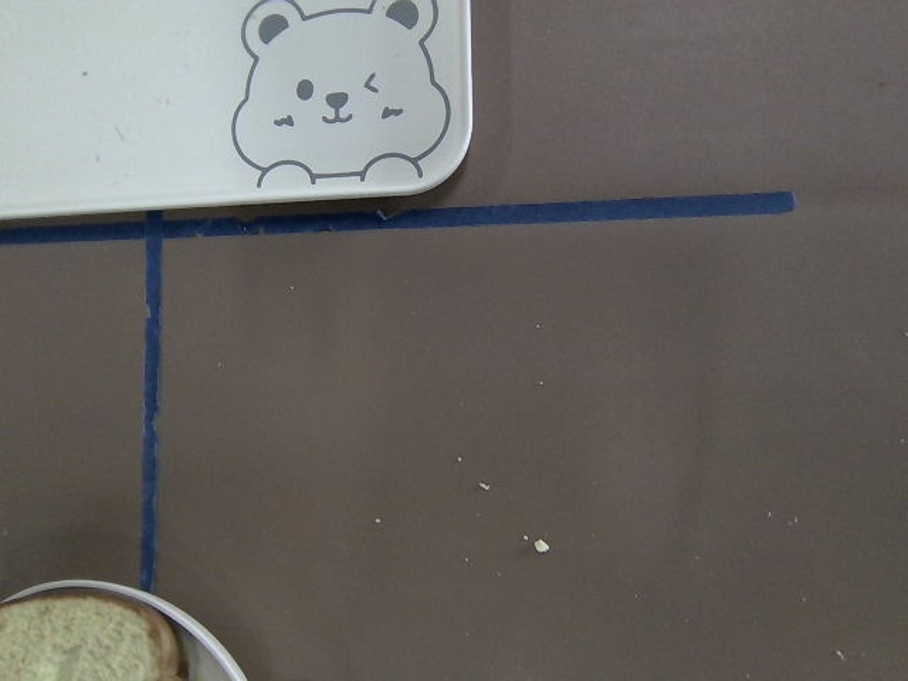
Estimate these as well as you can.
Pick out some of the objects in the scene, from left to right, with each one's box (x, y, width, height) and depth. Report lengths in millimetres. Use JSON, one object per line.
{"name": "white bear tray", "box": [0, 0, 472, 218], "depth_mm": 365}
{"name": "bread slice", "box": [0, 590, 180, 91], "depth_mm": 311}
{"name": "blue tape strip", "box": [0, 192, 796, 53], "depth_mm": 303}
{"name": "blue tape strip", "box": [139, 214, 24, 378], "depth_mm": 359}

